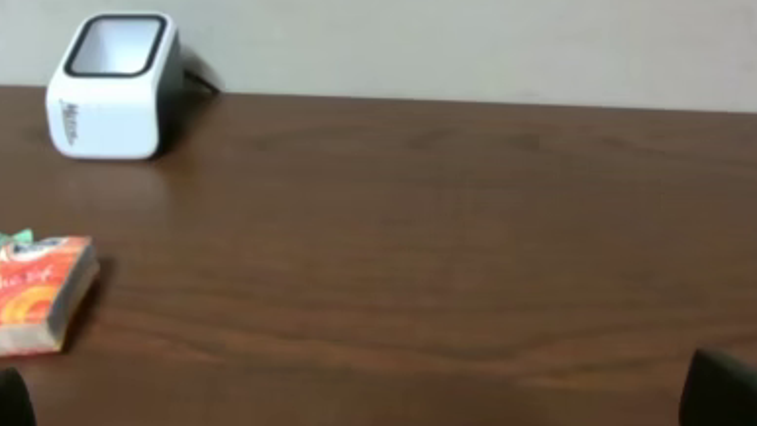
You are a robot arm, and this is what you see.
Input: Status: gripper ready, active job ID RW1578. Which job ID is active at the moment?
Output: The active job ID is RW1578.
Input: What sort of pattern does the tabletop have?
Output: Dark wood grain
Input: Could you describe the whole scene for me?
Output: A dark brown tabletop fills most of the view, with a pale wall behind it. A white device with a dark-rimmed window stands at the back left, and a small orange and red carton lies nearer on the left. Most of the surface is empty, and dark gripper tips show at the lower corners.
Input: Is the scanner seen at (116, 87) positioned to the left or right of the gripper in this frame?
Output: Left
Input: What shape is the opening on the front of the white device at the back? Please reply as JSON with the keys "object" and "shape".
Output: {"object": "opening on the white device", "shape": "rounded square"}
